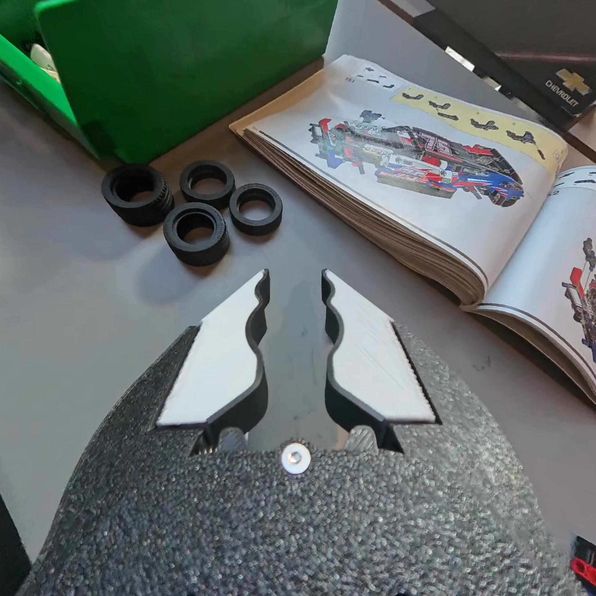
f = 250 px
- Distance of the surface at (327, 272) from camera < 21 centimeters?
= Yes.
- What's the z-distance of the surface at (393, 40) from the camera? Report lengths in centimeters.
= 32.4
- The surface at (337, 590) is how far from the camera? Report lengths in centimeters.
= 3.7
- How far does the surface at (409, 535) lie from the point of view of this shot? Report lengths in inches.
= 1.6
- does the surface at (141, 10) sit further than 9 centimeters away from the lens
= Yes.
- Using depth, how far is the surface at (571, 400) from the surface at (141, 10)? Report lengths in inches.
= 15.0
